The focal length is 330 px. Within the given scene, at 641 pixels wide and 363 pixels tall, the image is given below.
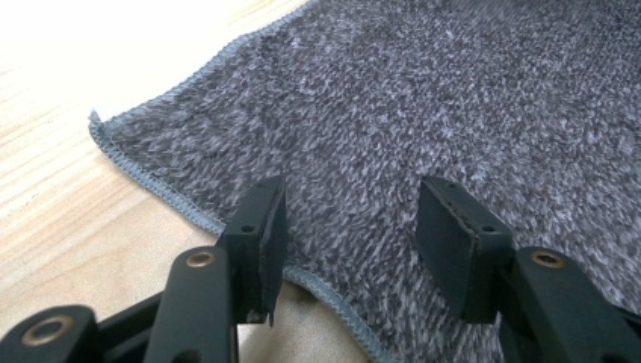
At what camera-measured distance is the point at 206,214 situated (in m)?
0.098

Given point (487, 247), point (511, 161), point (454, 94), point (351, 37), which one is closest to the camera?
point (487, 247)

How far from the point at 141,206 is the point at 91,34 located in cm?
10.8

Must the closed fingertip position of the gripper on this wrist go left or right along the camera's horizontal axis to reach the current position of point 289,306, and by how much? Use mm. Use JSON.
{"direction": "left", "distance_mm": 19}

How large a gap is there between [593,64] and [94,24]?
25.8cm

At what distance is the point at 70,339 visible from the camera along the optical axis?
0.048 m

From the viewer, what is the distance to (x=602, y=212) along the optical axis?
107 mm

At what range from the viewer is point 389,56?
16.2cm

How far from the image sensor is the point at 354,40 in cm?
16.7

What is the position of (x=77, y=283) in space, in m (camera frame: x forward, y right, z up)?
(0.099, -0.074, -0.031)

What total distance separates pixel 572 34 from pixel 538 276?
0.621 feet

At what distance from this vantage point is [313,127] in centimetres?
12.9

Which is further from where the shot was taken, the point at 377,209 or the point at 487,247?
the point at 377,209

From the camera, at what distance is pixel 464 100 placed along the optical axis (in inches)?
5.66

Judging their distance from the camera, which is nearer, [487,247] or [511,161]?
[487,247]

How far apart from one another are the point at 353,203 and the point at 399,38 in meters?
0.111

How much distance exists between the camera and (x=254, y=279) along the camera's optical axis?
69 millimetres

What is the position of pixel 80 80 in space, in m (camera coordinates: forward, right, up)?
(0.144, -0.106, 0.045)

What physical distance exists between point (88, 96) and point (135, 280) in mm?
89

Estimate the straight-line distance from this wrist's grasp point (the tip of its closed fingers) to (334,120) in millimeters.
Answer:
37

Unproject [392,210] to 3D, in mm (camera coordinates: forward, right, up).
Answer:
(101, 22, -9)

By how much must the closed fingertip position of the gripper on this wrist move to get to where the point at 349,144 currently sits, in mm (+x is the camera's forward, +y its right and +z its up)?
(6, 1, 21)

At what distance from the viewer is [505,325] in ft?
0.215

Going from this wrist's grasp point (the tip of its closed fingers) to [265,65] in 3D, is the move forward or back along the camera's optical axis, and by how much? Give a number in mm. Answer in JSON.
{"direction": "forward", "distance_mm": 33}

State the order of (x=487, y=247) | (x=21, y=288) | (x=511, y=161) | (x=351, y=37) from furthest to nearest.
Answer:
(x=351, y=37)
(x=511, y=161)
(x=21, y=288)
(x=487, y=247)

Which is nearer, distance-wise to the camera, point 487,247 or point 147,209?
point 487,247

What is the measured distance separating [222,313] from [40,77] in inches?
6.18
